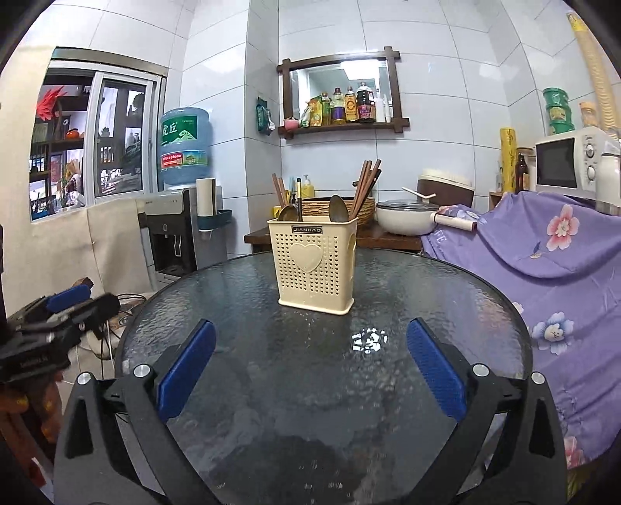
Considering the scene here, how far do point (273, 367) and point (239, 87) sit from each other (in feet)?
4.109

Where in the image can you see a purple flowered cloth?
(543, 253)

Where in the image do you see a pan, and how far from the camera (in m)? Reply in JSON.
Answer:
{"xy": [406, 219], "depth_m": 0.876}

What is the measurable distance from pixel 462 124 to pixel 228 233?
147.1 centimetres

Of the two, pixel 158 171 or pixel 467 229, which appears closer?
pixel 467 229

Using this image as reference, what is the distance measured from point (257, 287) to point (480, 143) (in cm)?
140.4

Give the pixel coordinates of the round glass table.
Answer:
(446,295)

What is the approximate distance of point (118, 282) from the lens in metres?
0.888

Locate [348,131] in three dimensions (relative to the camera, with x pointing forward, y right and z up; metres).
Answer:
(1.266, 0.225, 0.701)

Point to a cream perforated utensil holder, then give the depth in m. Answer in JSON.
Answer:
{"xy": [315, 264], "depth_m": 0.385}

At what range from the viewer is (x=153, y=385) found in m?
0.063

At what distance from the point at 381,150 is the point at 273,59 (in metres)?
0.938

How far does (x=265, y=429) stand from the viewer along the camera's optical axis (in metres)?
0.182

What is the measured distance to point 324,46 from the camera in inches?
44.48

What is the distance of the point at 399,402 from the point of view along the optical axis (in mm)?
204

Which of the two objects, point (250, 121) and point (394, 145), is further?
point (394, 145)

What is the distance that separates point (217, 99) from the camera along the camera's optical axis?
3.393ft

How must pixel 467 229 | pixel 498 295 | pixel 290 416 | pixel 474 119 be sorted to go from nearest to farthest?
pixel 290 416 → pixel 498 295 → pixel 467 229 → pixel 474 119

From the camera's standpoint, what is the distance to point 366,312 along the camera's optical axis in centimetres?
39.5

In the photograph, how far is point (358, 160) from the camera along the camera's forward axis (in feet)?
4.258

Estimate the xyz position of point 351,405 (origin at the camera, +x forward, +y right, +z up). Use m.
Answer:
(0.210, 0.043, -0.161)
